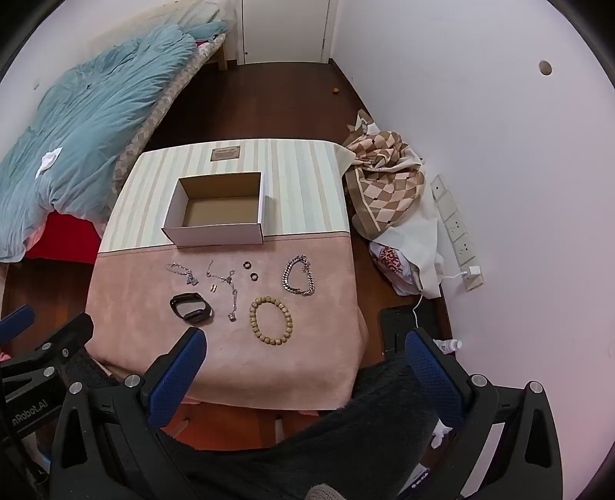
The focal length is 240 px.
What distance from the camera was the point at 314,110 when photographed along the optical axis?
1375 millimetres

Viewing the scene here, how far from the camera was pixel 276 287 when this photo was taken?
40.6 centimetres

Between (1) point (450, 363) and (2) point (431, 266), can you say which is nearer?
(1) point (450, 363)

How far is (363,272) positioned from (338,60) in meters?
2.029

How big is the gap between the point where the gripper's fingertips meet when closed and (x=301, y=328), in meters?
0.263

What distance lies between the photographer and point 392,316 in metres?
0.830

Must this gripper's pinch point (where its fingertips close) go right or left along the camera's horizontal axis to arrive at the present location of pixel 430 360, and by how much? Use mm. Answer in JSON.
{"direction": "right", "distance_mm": 50}

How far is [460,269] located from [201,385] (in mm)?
827

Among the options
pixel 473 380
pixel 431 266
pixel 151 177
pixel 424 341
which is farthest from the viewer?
pixel 431 266

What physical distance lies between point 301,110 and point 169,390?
1673mm

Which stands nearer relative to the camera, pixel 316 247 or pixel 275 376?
pixel 275 376

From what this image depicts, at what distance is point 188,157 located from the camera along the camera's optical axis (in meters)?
0.521

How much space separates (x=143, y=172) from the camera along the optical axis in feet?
1.626

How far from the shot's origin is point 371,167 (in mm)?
865

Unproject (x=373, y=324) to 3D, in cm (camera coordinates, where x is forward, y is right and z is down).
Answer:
(83.4, 25.1, 23.1)

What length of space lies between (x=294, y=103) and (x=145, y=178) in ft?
4.309

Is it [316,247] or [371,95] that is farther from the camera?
[371,95]

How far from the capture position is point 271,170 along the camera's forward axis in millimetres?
514

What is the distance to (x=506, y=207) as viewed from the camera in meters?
0.475

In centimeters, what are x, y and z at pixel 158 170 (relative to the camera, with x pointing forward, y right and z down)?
(49.9, -38.5, -23.6)

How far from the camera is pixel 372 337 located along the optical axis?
0.814 metres

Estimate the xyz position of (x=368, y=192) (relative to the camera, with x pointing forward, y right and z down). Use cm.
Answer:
(84.1, 23.1, -25.9)

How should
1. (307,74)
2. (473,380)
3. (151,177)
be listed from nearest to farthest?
1. (473,380)
2. (151,177)
3. (307,74)

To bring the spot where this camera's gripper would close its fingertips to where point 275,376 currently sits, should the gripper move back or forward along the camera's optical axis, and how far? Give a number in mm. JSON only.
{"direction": "forward", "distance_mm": 216}

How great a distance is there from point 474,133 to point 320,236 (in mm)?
629

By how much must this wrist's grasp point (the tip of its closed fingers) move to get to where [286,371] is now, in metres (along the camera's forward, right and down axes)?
(0.221, -0.032, 0.139)

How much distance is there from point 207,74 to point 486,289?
2.646 meters
